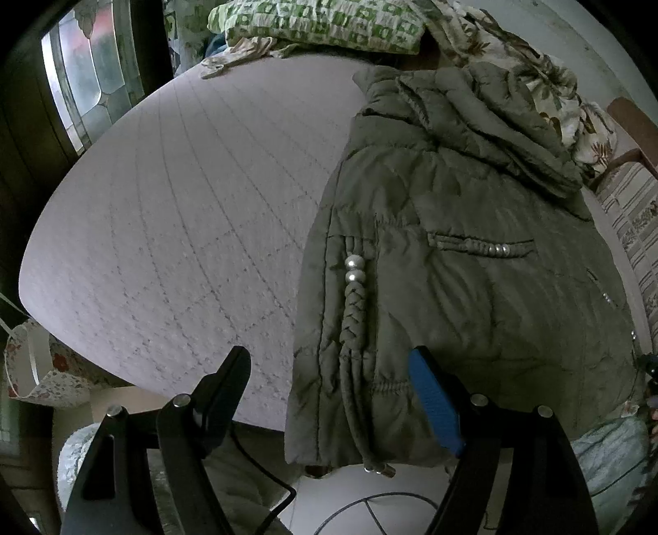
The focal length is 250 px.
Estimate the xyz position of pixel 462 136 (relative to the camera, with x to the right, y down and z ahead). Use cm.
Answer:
(14.7, -15.7, 21.2)

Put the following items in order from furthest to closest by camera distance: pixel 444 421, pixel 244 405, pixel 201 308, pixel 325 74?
pixel 325 74 > pixel 201 308 > pixel 244 405 > pixel 444 421

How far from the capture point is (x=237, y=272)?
0.551 feet

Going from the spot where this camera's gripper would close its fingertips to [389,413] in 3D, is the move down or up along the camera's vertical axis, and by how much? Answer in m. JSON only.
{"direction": "down", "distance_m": 0.031}

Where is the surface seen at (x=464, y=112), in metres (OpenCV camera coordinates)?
(0.166, -0.205, 0.223)

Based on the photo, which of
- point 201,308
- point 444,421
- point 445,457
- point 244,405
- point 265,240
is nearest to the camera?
point 444,421

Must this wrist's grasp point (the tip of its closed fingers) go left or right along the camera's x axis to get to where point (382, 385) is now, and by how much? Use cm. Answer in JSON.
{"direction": "right", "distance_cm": 2.8}

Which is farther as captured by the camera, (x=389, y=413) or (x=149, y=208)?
(x=149, y=208)

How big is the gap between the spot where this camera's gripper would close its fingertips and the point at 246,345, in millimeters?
54

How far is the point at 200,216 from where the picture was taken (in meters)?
0.185

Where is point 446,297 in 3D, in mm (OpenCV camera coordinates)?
(72, 10, 141)

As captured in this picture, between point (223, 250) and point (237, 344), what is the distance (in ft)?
0.231

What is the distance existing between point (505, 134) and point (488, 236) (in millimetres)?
144

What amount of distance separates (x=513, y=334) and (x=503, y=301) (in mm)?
27

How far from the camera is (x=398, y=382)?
0.380 feet

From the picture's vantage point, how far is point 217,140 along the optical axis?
0.772 feet

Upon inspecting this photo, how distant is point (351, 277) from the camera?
0.449 feet

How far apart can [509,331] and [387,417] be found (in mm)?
108

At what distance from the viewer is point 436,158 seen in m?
0.218

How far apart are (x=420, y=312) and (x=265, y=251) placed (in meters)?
0.113

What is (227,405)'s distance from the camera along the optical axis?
7.7cm

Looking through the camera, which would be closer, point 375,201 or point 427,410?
point 427,410

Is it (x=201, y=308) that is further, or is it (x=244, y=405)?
(x=201, y=308)

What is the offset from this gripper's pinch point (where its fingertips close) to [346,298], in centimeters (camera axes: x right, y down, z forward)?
(1.0, -2.5, 0.2)

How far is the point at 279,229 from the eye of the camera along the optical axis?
0.187m

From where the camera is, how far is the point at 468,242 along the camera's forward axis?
0.172 metres

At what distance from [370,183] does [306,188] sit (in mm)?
60
